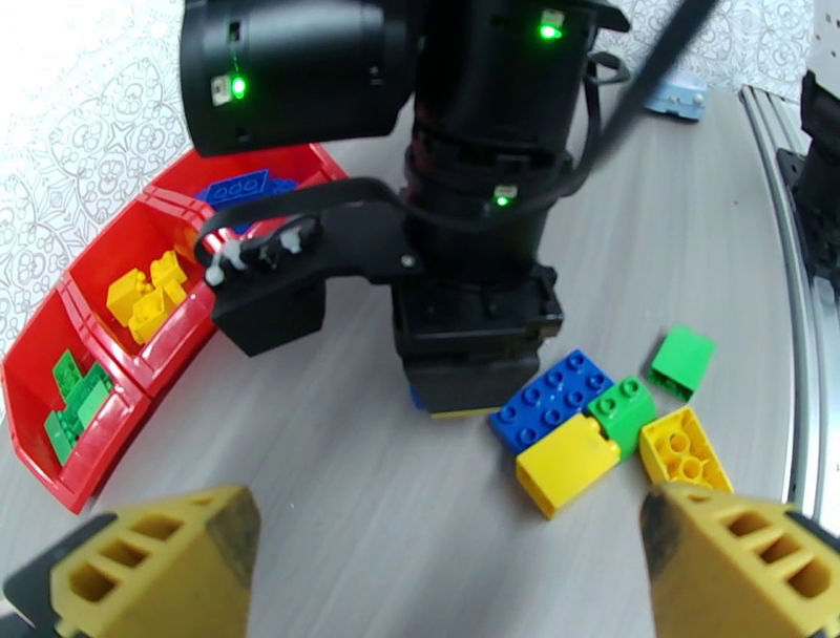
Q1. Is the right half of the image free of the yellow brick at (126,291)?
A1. Yes

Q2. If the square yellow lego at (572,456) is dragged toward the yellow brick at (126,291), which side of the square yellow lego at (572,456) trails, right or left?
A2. Right

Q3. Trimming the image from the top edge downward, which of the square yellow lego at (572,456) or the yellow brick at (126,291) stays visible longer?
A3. The square yellow lego

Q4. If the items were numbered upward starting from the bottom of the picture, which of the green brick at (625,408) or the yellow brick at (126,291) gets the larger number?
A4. The yellow brick

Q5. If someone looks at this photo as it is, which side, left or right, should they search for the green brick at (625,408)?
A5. Right

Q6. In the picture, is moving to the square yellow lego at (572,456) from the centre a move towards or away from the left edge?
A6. Away from

